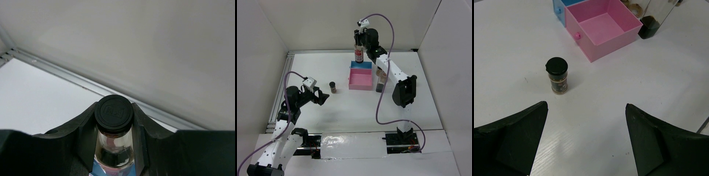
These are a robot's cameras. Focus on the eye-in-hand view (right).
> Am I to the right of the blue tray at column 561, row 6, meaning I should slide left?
Yes
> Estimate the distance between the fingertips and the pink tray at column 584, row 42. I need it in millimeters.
About 273 mm
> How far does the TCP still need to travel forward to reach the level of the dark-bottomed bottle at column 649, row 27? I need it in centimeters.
About 33.9 cm
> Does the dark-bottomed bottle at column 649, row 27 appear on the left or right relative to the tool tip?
Right
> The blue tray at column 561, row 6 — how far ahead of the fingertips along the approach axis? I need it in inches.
About 13.6 in
